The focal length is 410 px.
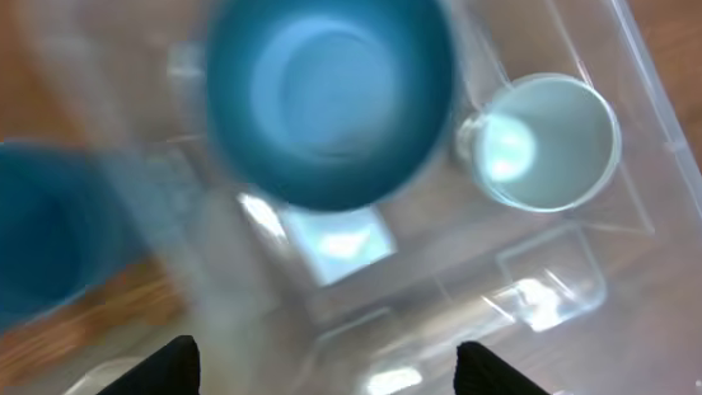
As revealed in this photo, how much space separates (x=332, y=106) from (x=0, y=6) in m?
0.314

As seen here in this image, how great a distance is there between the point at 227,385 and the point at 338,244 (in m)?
0.147

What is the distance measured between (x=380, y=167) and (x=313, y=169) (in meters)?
0.051

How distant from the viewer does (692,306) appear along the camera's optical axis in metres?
0.355

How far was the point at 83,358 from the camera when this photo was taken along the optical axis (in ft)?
1.274

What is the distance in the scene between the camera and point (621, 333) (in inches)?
14.20

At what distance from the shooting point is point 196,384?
0.306 ft

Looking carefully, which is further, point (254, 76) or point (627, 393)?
point (627, 393)

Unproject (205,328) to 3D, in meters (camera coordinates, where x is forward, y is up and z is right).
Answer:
(0.379, -0.124, -0.138)

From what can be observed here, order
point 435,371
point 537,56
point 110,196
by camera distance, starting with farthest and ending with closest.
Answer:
point 435,371 > point 537,56 > point 110,196

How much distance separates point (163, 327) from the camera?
1.249ft

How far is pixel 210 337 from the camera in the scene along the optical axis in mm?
380

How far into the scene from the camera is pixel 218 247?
0.370 meters

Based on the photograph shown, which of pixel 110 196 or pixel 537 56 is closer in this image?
pixel 110 196

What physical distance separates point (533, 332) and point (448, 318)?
75 mm

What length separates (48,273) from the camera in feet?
0.702

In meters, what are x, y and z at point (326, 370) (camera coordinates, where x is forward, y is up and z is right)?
(0.377, -0.160, -0.024)
